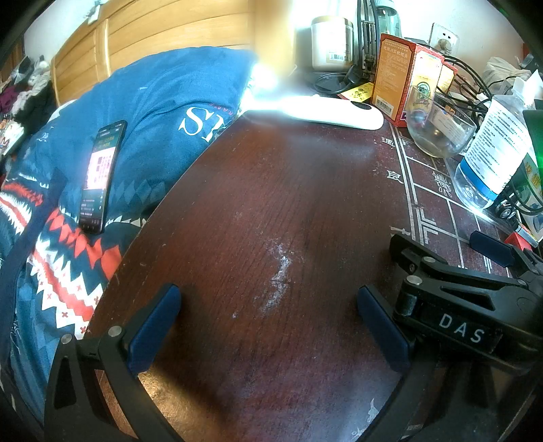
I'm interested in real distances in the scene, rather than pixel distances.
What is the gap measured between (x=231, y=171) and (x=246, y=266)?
98 mm

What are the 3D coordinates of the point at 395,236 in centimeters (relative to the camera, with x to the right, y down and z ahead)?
(8.8, 0.7, 13.0)

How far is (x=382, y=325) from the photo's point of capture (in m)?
0.08

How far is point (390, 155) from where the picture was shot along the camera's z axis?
0.21 m

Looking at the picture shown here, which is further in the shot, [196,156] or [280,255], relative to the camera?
[196,156]

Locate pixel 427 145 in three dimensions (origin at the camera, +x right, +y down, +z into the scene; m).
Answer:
(0.213, -0.111, 0.211)

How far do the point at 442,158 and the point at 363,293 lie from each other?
0.27 metres

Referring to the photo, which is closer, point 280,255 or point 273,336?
point 273,336

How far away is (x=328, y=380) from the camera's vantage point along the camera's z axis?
0.09 meters

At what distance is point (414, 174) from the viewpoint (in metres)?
0.19

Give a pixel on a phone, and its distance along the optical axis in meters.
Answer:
(100,177), 0.196 meters

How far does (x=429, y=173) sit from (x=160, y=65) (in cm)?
41.7

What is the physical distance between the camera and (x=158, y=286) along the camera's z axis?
0.13m

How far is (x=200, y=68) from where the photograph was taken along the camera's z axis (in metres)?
0.23

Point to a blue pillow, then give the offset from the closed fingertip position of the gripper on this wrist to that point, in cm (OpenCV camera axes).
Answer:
[163, 112], offset (-15.1, -19.3, 10.1)

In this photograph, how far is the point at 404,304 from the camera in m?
0.07

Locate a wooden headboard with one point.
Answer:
[163,37]

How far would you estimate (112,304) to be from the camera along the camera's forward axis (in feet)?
0.38

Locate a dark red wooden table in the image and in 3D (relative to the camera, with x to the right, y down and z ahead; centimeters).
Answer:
[272, 204], at (0.0, -1.7, 16.8)

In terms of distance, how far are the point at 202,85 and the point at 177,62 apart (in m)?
0.08
